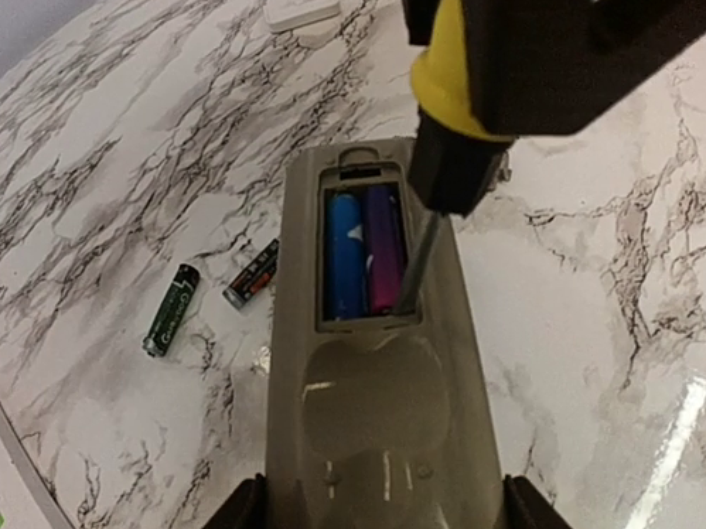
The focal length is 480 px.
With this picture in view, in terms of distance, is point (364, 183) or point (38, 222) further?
point (38, 222)

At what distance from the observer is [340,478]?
0.085 meters

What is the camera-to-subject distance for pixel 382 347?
10.4 centimetres

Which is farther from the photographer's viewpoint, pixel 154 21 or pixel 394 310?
pixel 154 21

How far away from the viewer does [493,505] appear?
0.267 ft

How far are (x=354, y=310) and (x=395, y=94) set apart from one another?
17.8 centimetres

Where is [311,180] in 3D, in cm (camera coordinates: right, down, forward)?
(-1.2, -2.4, 13.7)

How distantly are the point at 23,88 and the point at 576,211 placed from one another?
50.4 cm

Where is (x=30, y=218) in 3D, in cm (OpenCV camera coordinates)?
(-21.4, -2.9, 26.8)

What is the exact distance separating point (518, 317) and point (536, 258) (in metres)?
0.028

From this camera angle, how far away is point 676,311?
159 mm

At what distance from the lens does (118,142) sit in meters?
0.287

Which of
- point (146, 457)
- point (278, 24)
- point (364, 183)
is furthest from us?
point (278, 24)

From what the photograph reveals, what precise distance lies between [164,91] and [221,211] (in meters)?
0.139

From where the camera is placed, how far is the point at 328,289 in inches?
4.62

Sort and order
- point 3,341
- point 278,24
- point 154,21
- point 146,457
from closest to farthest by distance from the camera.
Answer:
point 146,457 < point 3,341 < point 278,24 < point 154,21

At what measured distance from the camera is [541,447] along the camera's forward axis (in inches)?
5.77

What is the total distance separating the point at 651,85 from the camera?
22.6 cm

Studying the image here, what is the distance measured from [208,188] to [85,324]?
0.095 m

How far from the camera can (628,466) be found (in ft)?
0.444

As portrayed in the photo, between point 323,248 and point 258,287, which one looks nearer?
point 323,248

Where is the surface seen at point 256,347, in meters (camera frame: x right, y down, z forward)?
(-0.039, 0.033, 0.189)

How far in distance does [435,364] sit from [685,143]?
0.661 feet
